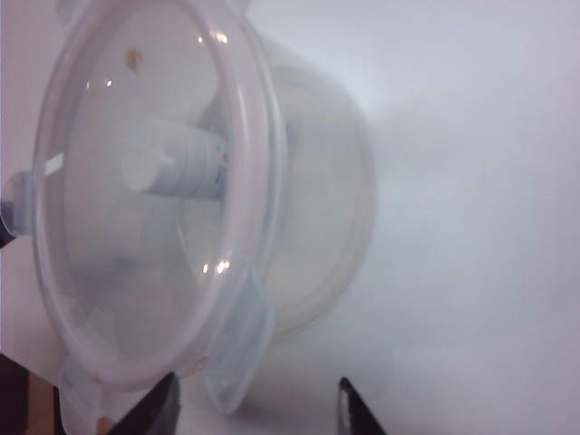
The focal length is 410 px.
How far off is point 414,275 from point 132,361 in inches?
4.34

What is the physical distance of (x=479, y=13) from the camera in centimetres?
15.3

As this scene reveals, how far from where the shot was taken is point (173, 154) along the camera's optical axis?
0.548 ft

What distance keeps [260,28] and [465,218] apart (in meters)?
0.15

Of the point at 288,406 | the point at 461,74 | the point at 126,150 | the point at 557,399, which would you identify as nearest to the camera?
the point at 557,399

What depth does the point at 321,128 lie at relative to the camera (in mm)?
198

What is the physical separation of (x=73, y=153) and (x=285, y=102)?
0.11 metres

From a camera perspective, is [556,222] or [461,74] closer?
[556,222]

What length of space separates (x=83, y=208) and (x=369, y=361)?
0.521 feet

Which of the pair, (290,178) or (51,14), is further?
(51,14)

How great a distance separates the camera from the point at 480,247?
14.9 centimetres

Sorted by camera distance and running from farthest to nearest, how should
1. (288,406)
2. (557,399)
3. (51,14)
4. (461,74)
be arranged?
(51,14)
(288,406)
(461,74)
(557,399)

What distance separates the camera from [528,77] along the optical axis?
14.2 cm

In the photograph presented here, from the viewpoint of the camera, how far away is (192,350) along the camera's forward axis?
4.88 inches

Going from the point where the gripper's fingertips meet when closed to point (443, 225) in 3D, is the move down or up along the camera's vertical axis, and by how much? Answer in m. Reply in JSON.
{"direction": "up", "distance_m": 0.034}

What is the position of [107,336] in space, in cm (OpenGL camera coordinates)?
(-7.8, -5.0, -17.2)

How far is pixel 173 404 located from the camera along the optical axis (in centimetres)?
9.2

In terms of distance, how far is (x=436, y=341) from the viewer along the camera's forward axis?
0.520 feet

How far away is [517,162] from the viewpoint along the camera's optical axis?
143mm

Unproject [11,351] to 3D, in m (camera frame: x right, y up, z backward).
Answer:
(-0.332, -0.158, -0.482)

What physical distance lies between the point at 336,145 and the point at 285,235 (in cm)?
5.2

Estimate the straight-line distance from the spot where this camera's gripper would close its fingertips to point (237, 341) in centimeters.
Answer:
1.8

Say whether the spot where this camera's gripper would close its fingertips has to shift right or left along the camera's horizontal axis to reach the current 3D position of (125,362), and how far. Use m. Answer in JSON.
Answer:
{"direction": "left", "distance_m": 0.052}

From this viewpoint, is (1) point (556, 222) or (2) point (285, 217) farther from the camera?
(2) point (285, 217)

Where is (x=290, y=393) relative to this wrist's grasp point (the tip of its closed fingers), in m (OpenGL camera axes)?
(0.007, -0.051, -0.109)

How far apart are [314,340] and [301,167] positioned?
84 millimetres

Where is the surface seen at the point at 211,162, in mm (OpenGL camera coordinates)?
(-37, 24, -183)
